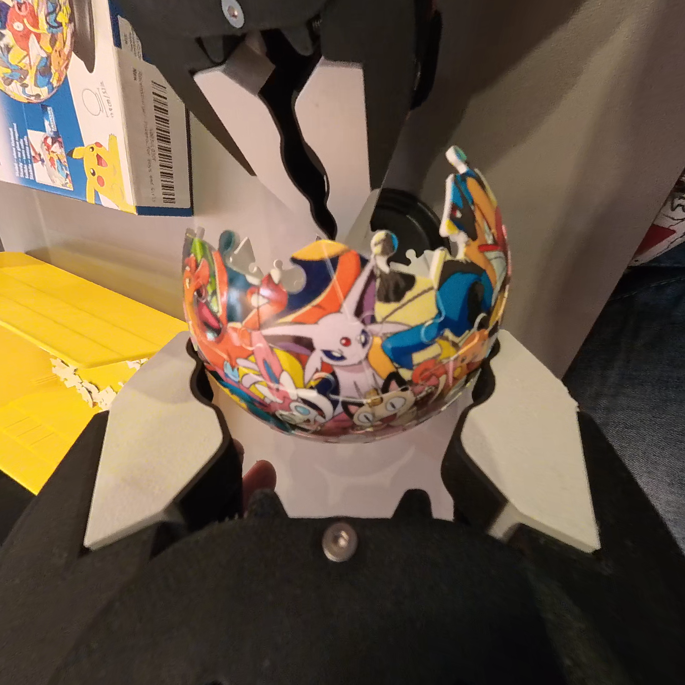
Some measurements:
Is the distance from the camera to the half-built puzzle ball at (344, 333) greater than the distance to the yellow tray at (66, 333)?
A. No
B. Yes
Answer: A
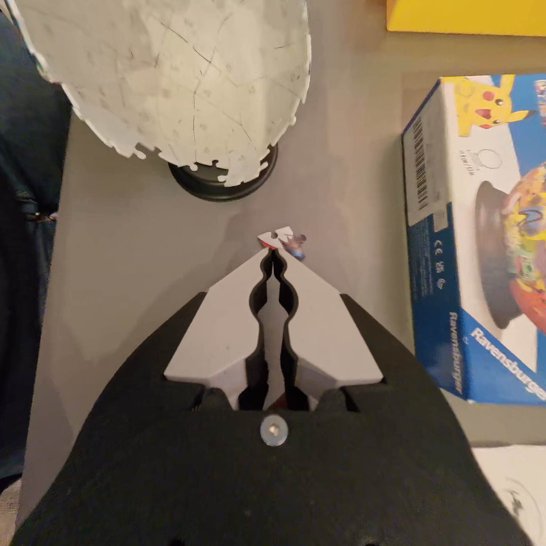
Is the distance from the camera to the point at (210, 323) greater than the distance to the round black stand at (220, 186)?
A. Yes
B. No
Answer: B
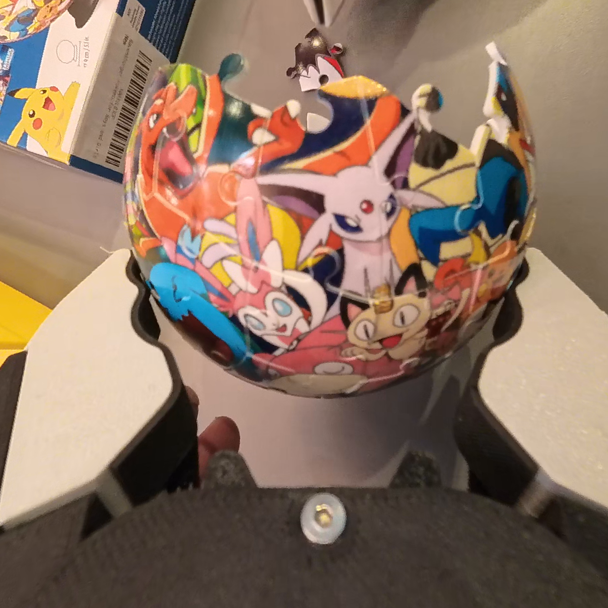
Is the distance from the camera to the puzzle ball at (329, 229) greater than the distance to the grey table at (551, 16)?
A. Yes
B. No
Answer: B
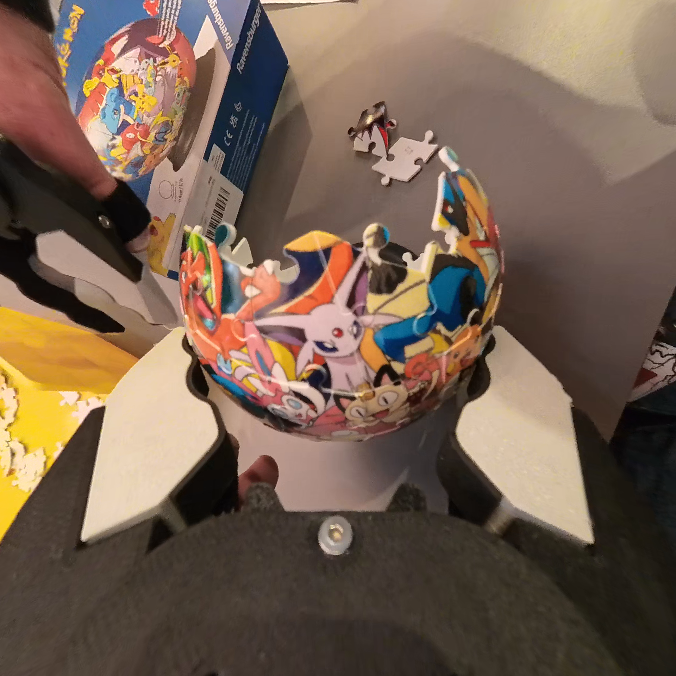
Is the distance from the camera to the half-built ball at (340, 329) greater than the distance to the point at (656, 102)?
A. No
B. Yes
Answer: A
